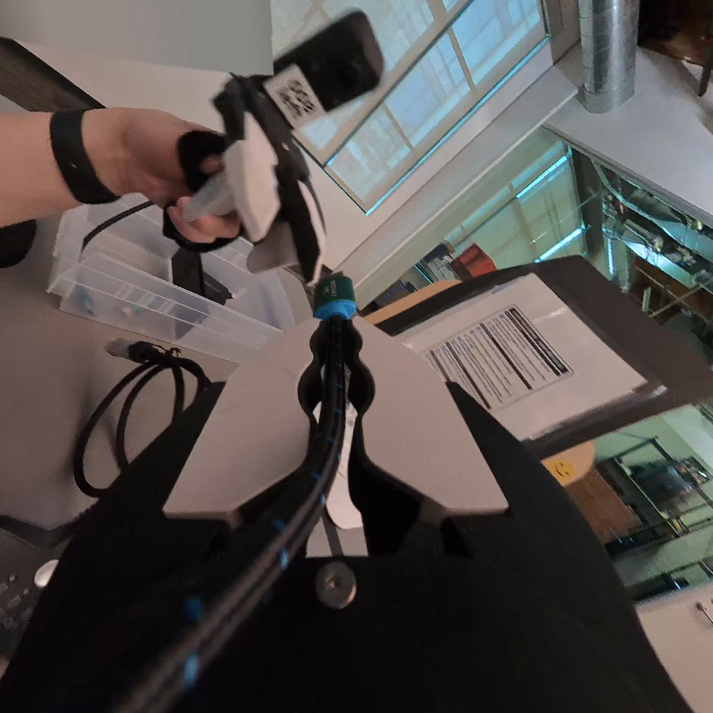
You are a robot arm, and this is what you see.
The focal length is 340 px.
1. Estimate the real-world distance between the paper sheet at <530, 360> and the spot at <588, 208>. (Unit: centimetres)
Best guess: 545.6 centimetres.
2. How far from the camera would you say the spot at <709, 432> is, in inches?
Approximately 198.1 inches.
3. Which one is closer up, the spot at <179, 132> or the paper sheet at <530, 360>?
The spot at <179, 132>.
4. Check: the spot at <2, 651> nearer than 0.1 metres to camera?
No
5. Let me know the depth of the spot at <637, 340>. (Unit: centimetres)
49.6 centimetres, roughly.
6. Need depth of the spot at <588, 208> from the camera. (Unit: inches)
About 184.6 inches.
